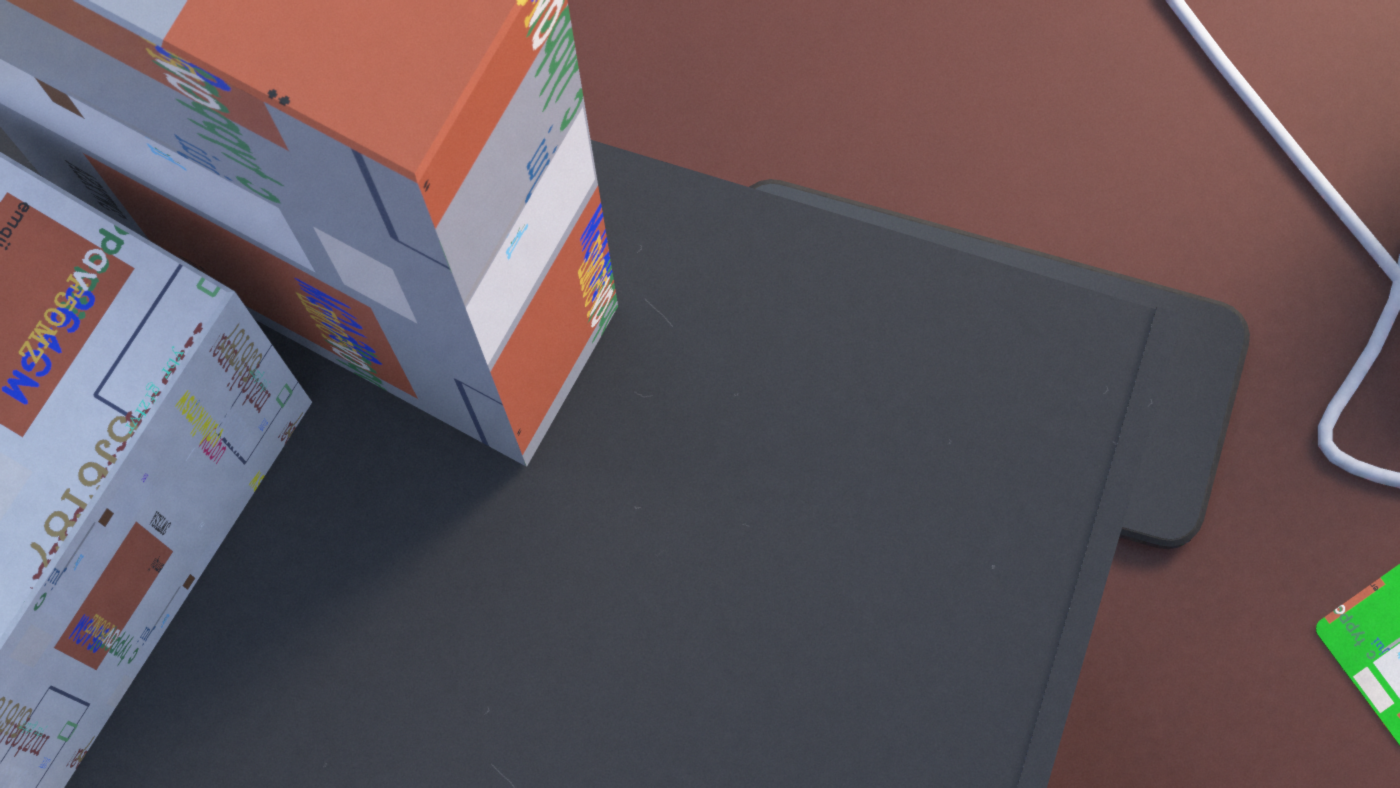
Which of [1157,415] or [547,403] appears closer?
[547,403]

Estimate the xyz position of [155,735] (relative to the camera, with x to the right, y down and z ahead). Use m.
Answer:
(-0.101, 0.063, 0.525)

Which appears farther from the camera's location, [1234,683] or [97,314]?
[1234,683]

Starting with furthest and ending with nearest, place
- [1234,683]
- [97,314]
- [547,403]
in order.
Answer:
[1234,683] > [547,403] > [97,314]

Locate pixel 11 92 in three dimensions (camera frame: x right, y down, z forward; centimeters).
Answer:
(-10.8, -4.7, 44.4)

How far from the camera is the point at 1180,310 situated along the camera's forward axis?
86.1 cm

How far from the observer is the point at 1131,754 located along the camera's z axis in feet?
2.759

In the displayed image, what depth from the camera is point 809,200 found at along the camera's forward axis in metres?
0.869

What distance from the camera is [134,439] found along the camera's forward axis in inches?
17.66

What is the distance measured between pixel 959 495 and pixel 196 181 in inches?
6.64

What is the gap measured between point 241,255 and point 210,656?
9.0 cm

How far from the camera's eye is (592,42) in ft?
2.918

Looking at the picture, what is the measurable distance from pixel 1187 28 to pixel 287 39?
57.4 centimetres

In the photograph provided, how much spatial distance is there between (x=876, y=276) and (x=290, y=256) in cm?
13.4

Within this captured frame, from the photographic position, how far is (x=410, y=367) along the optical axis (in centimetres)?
49.4

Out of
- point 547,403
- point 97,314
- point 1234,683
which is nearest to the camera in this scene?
point 97,314

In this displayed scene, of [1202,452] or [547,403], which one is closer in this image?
[547,403]

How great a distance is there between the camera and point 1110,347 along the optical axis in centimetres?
53.8

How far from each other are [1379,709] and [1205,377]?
11.1 cm

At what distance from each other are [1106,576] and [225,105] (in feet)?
0.733

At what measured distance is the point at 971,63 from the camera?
88.6cm

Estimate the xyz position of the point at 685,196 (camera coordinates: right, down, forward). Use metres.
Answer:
(-0.003, -0.038, 0.546)

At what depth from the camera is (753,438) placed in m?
0.535
